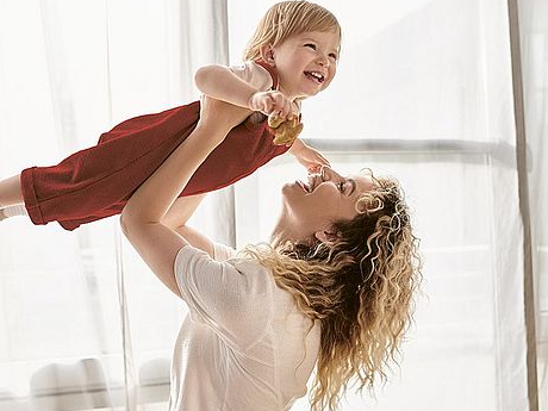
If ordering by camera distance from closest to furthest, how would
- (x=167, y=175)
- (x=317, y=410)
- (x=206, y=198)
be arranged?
(x=167, y=175)
(x=317, y=410)
(x=206, y=198)

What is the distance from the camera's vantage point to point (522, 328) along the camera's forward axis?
230cm

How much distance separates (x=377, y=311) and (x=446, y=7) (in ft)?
3.42

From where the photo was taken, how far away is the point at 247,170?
1511mm

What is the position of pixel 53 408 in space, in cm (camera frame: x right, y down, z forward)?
(-49, 45, 194)

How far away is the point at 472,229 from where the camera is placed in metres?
2.33

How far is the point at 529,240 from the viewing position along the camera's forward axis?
2.29m

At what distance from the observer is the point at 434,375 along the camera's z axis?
2.33 m

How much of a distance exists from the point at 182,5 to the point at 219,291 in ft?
2.94

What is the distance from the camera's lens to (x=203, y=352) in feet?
5.02

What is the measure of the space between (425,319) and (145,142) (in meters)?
1.16

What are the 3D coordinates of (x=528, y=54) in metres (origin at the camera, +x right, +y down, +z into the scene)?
(0.65, -0.39, 2.26)

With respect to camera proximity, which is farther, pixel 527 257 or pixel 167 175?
pixel 527 257

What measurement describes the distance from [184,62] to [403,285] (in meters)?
0.77

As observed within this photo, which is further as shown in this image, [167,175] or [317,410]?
[317,410]

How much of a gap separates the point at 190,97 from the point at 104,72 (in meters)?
0.20

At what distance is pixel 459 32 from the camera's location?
2.30m

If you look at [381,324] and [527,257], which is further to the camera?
[527,257]

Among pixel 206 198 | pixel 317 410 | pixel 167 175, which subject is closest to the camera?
pixel 167 175

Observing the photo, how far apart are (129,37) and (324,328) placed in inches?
33.5

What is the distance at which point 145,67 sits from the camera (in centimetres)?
202

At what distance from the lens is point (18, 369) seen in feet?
6.27

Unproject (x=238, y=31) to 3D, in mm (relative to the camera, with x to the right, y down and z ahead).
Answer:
(-85, -421, 2139)
